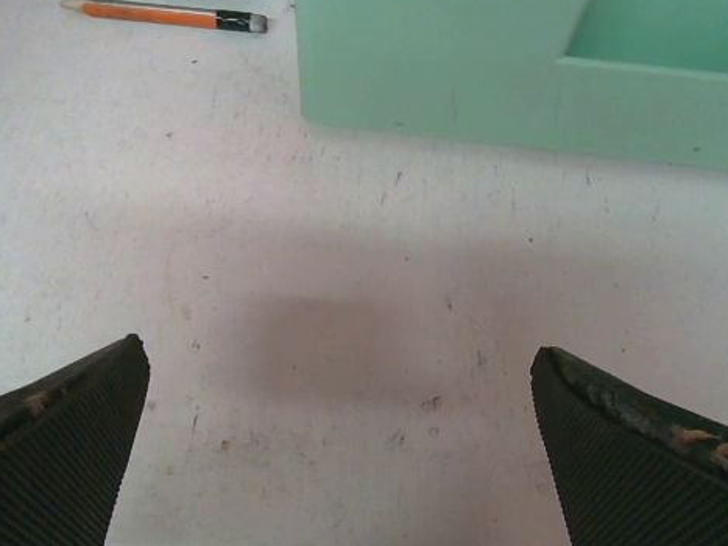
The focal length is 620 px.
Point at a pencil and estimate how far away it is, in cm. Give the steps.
Position in the image: (100, 8)
Edge pixels: (61, 2), (267, 24)
Apparent size = sqrt((267 - 61)**2 + (24 - 2)**2) = 207 px
Actual size ~ 8.7 cm
Depth = focal length * actual size / apparent size = 620 * 8.7 / 207 = 26.1 cm
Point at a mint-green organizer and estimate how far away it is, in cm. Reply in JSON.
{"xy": [515, 24], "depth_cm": 18.0}
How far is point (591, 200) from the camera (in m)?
0.223
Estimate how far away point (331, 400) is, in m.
0.188
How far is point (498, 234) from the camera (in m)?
0.215
